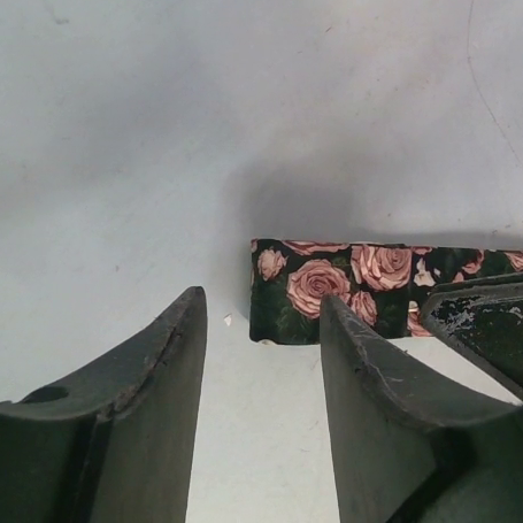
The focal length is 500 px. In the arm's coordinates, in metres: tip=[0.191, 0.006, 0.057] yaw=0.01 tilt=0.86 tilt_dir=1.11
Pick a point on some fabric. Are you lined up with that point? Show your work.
Fabric: at (381, 276)
Going straight down, the gripper lands at: (198, 276)
Offset right in the picture ≈ 0.063 m
Offset up in the picture ≈ -0.001 m
Picture right, in the arm's axes = (cos(yaw), sin(yaw)) = (cos(0.01), sin(0.01)) = (1.000, 0.010)
Picture up, in the arm's axes = (-sin(yaw), cos(yaw)) = (-0.010, 1.000)
Move = offset right · picture right + offset up · picture up = 0.063 · (1.000, 0.010) + (-0.001) · (-0.010, 1.000) = (0.063, 0.000) m
New position = tip + move = (0.191, 0.006) + (0.063, 0.000) = (0.254, 0.006) m
Distance to move = √(0.063² + 0.000²) = 0.063 m
Lined up (within 0.02 m)? 0.063 ≥ 0.02, so no
